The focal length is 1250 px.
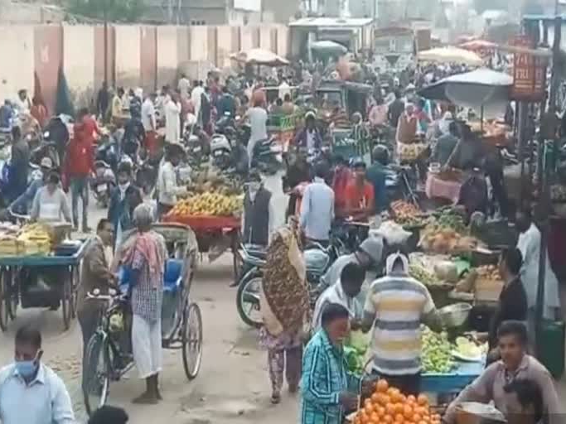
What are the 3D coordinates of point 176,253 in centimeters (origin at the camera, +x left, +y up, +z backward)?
(107, -42, -1250)

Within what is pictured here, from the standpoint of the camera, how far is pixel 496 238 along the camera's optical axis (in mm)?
14050

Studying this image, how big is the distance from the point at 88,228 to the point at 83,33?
15.1 meters

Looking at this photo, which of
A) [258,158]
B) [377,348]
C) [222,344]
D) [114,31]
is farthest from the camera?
[114,31]

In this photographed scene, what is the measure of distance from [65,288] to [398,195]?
7.38m

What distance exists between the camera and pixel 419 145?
23.0 m

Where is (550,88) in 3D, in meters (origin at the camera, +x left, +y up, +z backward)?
(-2.53, 1.17, -11.88)

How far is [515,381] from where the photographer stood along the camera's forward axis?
6.87 meters

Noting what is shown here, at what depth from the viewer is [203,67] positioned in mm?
44222

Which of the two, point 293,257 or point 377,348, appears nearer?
point 377,348

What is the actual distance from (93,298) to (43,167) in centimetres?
525

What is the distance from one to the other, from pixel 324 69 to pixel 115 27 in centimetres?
1163

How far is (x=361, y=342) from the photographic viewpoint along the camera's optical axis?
9.17m

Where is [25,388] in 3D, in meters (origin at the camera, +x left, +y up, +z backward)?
(1.34, -0.92, -6.48)

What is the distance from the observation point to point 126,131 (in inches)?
960

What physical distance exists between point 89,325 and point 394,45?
153 ft

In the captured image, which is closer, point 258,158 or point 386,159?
point 386,159

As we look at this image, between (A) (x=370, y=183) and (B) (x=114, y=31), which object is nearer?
(A) (x=370, y=183)

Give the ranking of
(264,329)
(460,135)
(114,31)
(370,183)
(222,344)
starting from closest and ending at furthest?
(264,329), (222,344), (370,183), (460,135), (114,31)

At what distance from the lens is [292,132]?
28238 mm

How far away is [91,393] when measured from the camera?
1013 cm

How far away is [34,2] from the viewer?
47.1 meters

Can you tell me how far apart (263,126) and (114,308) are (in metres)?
15.2
